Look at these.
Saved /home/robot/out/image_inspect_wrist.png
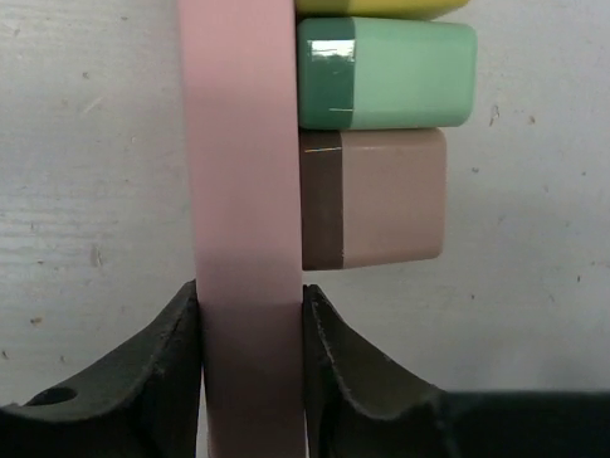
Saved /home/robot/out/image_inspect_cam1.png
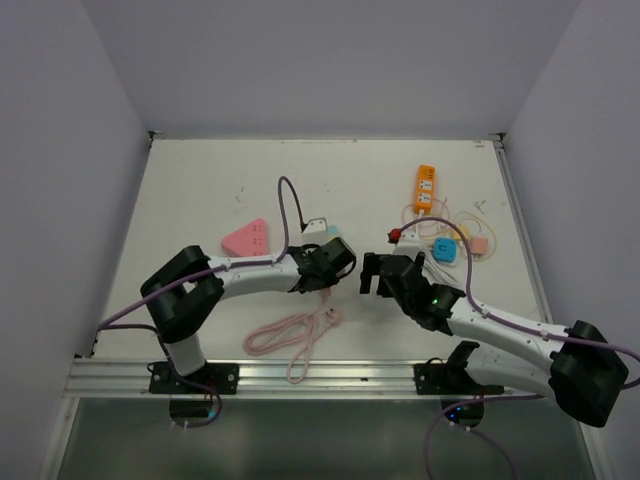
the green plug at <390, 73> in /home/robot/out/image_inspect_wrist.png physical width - 3 cm
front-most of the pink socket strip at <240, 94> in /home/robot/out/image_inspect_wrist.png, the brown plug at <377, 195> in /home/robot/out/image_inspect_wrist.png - the pink socket strip
